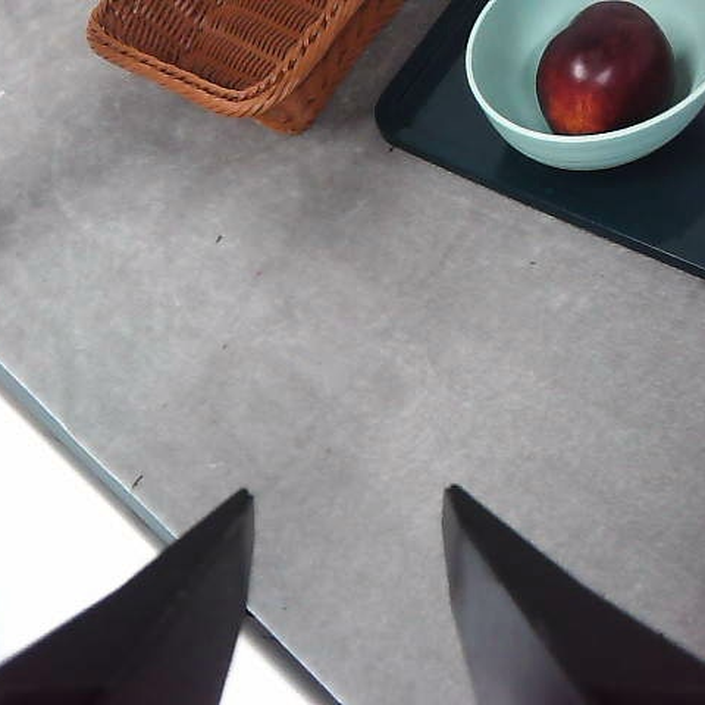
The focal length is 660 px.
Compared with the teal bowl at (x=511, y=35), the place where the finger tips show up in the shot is lower.
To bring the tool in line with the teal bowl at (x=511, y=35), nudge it right.
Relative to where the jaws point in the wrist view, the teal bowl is 100 mm up.
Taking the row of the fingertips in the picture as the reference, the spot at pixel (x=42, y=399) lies above it.
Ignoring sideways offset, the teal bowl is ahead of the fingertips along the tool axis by 284 mm.
